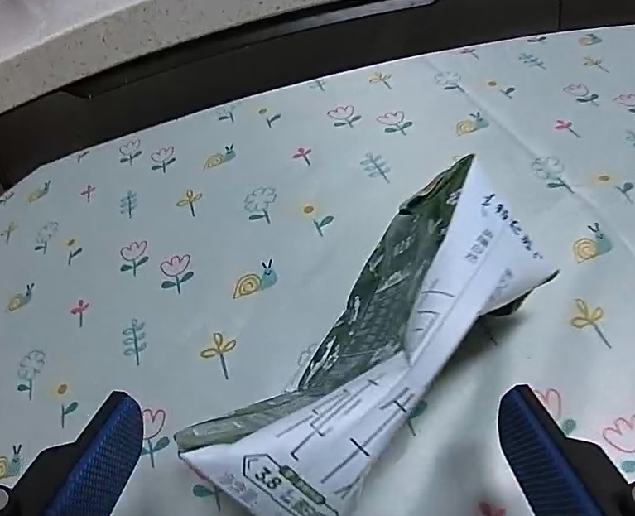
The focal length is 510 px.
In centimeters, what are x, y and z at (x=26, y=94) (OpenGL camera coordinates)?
(-21.9, 12.2, -32.6)

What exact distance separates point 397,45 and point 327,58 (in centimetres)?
5.4

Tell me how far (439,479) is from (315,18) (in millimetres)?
302

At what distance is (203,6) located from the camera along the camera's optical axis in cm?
31.0

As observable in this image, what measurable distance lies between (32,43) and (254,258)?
25.5 centimetres

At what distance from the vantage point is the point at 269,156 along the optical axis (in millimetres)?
264

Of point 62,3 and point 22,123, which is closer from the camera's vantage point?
point 22,123

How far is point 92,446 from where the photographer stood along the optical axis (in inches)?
3.53

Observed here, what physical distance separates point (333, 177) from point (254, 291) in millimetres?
71

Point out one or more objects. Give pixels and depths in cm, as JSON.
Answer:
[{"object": "crushed milk carton", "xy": [381, 342], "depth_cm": 11.3}]

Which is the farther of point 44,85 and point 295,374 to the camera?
point 44,85

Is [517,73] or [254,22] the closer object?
[517,73]

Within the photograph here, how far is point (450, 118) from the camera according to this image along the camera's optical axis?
25.4 centimetres

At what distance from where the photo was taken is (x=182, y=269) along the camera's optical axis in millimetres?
223

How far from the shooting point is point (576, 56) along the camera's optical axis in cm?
27.3

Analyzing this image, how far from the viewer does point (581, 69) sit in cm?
26.2

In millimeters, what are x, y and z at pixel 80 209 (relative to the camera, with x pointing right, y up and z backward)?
(-140, 28, -277)

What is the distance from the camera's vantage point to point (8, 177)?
0.378 metres
